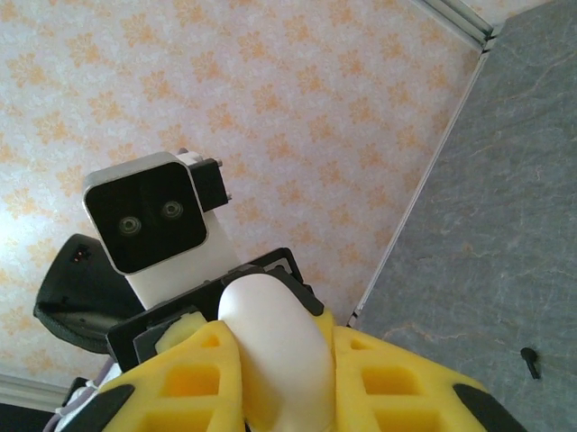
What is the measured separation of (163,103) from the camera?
0.63m

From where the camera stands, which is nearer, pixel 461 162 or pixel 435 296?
pixel 435 296

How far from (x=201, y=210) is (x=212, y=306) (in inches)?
1.70

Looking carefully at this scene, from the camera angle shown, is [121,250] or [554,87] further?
[554,87]

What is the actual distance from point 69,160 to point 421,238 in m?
0.64

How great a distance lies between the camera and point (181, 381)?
0.07 m

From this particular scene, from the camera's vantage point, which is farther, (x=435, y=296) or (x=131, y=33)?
(x=131, y=33)

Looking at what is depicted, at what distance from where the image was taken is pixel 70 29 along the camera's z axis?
0.58 metres

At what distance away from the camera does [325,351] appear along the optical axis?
0.08 m

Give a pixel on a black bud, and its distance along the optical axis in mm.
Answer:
(532,362), 385 mm

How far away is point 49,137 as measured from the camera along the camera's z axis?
600mm

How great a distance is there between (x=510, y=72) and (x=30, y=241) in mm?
895

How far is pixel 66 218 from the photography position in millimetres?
631

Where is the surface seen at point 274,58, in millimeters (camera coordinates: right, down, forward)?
(-33, -294, 665)

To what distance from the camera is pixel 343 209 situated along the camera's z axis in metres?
0.76

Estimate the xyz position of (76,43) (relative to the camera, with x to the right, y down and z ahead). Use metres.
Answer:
(-0.361, -0.283, 0.583)

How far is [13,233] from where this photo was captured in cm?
61.6

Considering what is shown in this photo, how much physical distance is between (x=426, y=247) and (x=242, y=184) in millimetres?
362
